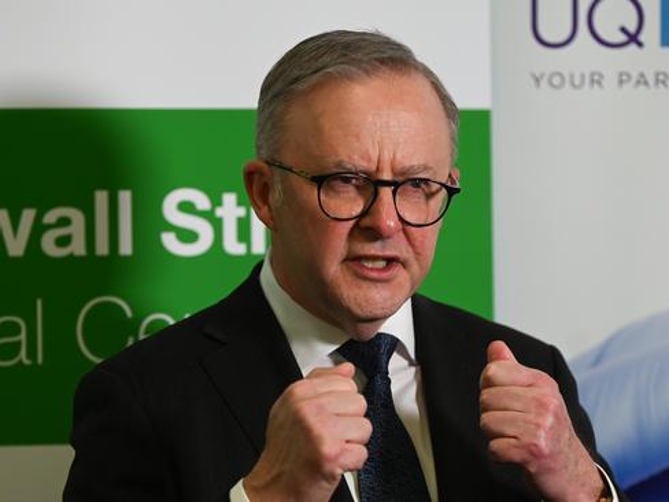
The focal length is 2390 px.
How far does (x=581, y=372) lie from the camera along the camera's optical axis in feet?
14.6

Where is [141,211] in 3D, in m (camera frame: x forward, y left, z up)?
(4.22, 0.34, 0.07)

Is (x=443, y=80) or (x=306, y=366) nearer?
(x=306, y=366)

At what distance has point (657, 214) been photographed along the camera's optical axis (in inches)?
174

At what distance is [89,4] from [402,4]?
22.2 inches

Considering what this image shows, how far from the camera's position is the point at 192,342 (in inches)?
134

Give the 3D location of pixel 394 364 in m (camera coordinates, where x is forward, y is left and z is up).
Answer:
(3.47, -0.09, -0.16)

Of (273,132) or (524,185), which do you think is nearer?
(273,132)

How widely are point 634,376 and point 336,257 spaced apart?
146 centimetres

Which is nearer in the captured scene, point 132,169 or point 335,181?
point 335,181

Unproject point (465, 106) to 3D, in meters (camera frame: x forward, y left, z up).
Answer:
(4.32, -0.24, 0.26)

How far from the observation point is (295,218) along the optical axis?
125 inches

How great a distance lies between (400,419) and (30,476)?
1.08 meters

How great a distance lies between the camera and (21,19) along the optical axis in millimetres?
4159

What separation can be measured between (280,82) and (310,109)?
109 millimetres

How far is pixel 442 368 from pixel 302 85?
0.53 metres

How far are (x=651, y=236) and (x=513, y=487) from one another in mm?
1157

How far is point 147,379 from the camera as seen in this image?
3263mm

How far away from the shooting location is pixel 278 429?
9.54 feet

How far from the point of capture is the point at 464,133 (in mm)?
4311

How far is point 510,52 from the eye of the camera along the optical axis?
4409mm
